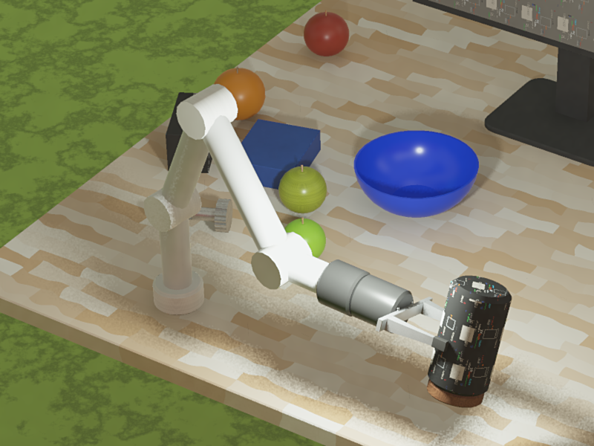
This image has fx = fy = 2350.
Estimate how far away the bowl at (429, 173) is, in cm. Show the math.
True size ≈ 17.5 cm
Edges: (356, 173), (477, 173)
Size in pixels = 477 - 356 = 121 px
Depth = focal length · true size / size in pixels = 2350 · 17.5 / 121 = 339.9 cm
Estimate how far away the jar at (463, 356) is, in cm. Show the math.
True size ≈ 15.9 cm
Edges: (451, 405), (484, 277)
Size in pixels = √((484 - 451)² + (405 - 277)²) = 132 px
Depth = focal length · true size / size in pixels = 2350 · 15.9 / 132 = 283.1 cm
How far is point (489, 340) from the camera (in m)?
2.798
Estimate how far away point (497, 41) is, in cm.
379.2
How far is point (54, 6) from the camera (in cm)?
536.7
